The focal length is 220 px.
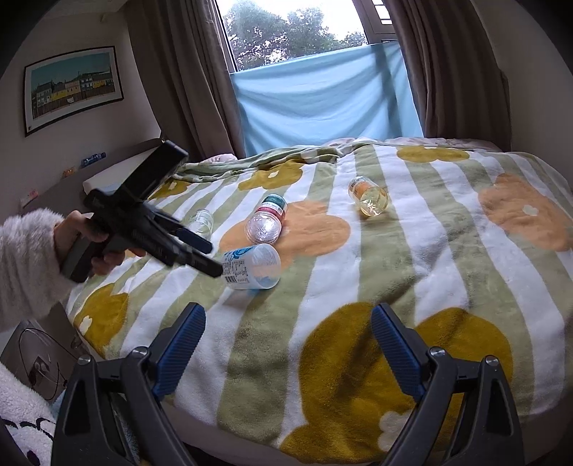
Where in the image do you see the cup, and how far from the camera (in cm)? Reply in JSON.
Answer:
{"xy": [253, 266], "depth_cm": 26.2}

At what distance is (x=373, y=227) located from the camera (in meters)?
0.359

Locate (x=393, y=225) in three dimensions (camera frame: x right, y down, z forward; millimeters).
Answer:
(182, -15, 344)

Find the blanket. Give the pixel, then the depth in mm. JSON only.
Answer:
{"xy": [412, 258], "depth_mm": 260}

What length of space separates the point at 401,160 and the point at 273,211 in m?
0.405

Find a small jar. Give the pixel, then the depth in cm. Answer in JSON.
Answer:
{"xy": [201, 220], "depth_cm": 45.7}

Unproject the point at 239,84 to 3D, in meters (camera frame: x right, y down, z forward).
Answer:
(-0.285, -0.917, 1.113)

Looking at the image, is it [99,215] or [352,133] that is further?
[352,133]

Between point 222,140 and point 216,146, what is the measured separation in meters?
0.056

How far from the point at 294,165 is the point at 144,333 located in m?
0.684

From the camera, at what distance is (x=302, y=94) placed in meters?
1.091

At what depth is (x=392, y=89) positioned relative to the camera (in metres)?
0.937

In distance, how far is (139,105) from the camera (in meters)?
1.038

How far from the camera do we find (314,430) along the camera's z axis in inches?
5.19

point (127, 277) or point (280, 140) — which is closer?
point (127, 277)

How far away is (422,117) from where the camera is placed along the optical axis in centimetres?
86.0

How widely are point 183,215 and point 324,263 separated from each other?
555 millimetres

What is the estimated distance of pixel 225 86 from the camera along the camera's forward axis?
1.025 metres

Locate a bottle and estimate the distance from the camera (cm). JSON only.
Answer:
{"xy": [266, 222], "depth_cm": 38.5}

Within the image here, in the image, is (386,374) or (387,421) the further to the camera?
(386,374)

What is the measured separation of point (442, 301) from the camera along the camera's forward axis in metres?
0.193
